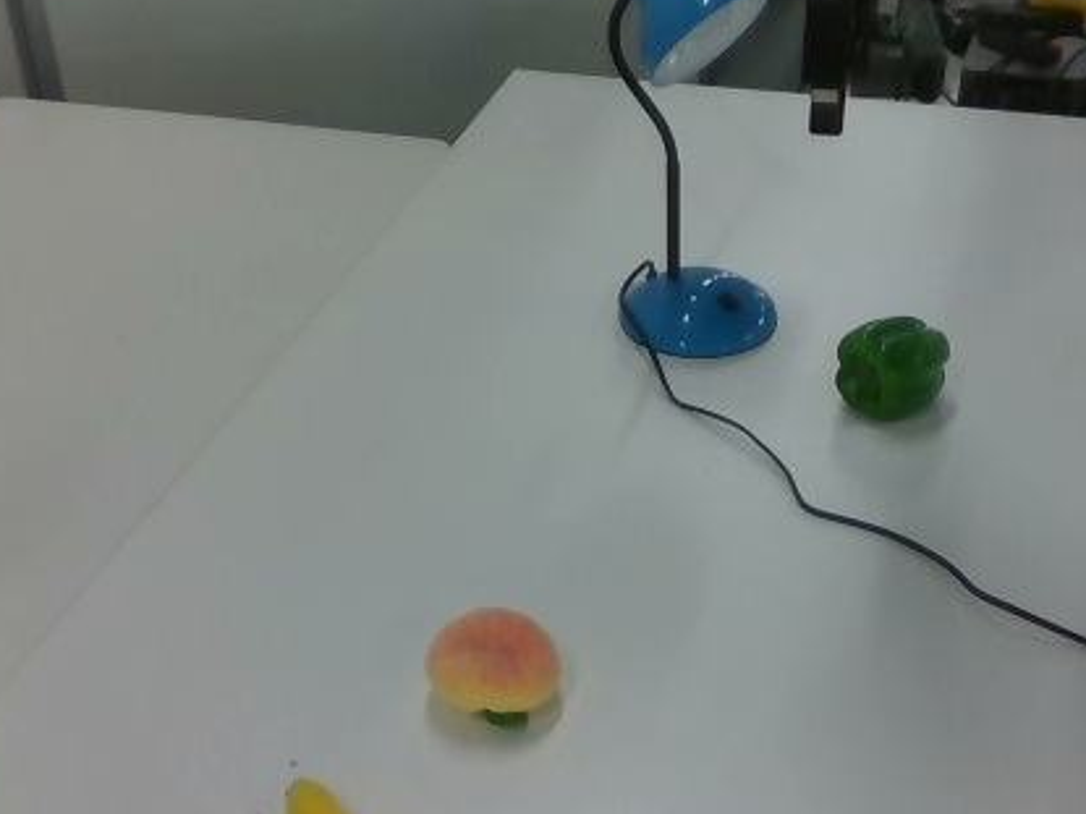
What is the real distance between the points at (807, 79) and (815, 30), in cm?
3.2
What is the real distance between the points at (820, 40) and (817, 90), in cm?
4.3
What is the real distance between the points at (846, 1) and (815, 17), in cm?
2.1
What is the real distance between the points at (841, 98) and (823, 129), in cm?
2.3
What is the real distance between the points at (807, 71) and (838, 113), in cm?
4.9
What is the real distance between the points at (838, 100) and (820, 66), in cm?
3.6
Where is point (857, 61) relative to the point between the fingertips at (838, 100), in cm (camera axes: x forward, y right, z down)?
2.4, 1.8, -3.3
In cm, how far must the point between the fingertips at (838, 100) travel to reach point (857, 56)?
4.6
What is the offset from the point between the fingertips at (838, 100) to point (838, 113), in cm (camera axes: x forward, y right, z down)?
-4.7, -1.0, 2.0
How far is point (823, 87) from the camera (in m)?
1.020
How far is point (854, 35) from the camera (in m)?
1.009
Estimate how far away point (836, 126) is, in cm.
104.1
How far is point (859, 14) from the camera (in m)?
1.008
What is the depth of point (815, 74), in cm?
99.9
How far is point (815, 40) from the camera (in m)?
0.987
